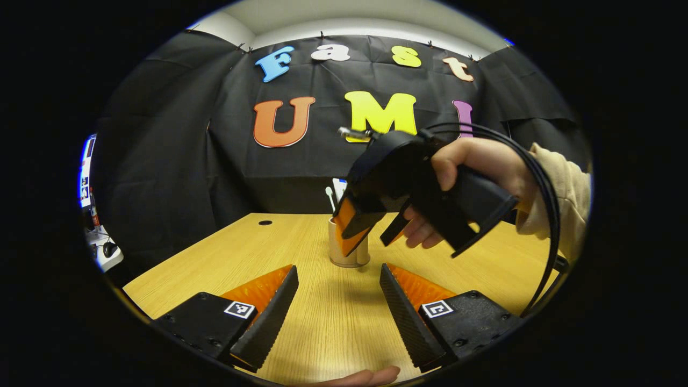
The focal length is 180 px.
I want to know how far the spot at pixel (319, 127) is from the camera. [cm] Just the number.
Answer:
68.7
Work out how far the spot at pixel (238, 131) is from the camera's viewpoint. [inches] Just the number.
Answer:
24.0
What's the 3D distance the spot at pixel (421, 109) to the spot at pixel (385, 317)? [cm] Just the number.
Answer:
90.1
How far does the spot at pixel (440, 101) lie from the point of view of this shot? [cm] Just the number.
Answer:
65.9
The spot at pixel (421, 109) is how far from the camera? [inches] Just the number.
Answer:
26.5
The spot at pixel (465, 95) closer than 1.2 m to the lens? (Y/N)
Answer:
Y
